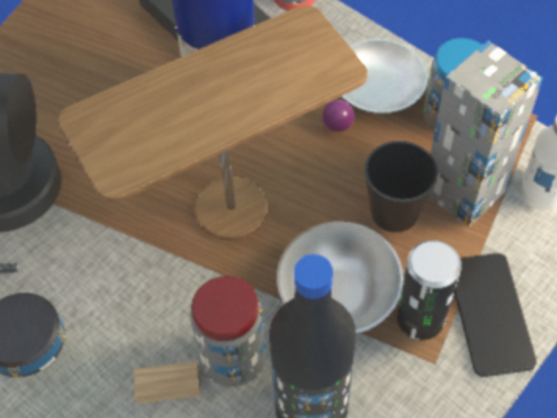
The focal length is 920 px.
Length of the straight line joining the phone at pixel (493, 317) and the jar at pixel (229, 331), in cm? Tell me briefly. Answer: Around 31.0 centimetres, point to point.
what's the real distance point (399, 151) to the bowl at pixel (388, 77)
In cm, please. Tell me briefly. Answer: Approximately 18.1 centimetres.
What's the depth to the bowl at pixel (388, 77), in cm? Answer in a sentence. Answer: Its depth is about 118.5 centimetres.
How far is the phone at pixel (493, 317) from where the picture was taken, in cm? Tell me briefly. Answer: Looks like 99.8 centimetres.
